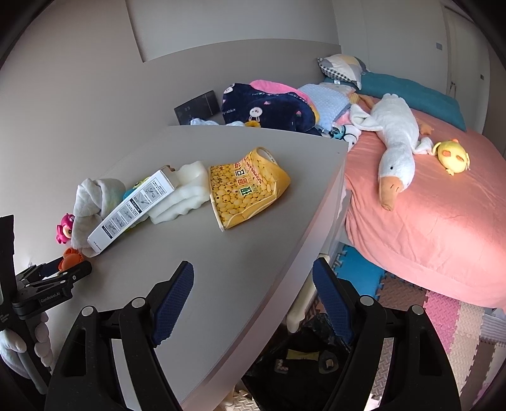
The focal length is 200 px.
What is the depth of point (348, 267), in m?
0.857
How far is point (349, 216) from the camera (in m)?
0.681
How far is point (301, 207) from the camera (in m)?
0.189
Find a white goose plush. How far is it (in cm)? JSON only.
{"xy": [399, 134], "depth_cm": 57.9}
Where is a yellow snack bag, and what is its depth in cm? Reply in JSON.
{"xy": [245, 187], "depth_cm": 20.5}
